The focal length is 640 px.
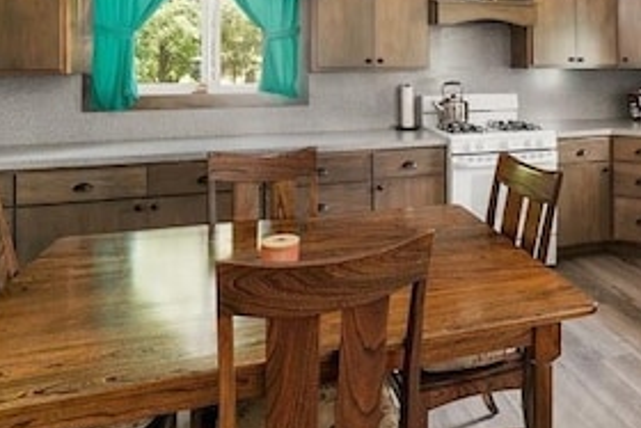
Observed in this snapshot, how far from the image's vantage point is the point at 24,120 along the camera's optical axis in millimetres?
4151

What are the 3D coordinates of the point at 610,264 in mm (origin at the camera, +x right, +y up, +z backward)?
(1967, -352, -4117)

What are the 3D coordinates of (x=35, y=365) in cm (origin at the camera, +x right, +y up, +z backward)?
(-55, -29, -149)

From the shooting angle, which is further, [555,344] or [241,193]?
[241,193]

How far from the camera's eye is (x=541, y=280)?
171cm

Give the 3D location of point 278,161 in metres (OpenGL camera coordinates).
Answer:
(-0.15, 0.22, -2.66)

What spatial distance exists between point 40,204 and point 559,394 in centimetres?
269

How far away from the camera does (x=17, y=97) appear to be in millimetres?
4121

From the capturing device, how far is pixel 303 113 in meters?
4.34

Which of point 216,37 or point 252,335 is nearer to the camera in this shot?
point 252,335

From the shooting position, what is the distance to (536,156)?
156 inches

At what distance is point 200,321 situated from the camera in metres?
1.63

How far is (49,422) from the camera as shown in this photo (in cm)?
142

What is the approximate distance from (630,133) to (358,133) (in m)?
1.88

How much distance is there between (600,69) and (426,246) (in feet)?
13.3

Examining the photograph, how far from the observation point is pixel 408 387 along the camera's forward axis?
142 centimetres

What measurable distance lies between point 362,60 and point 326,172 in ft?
2.71

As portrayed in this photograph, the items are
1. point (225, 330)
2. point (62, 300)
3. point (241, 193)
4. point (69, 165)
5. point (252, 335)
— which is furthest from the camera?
point (69, 165)

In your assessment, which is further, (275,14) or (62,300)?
(275,14)

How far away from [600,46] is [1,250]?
12.7 feet

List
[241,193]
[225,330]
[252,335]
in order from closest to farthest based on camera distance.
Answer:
[225,330], [252,335], [241,193]

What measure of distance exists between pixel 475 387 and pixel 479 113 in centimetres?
300

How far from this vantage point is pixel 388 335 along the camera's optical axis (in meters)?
1.43
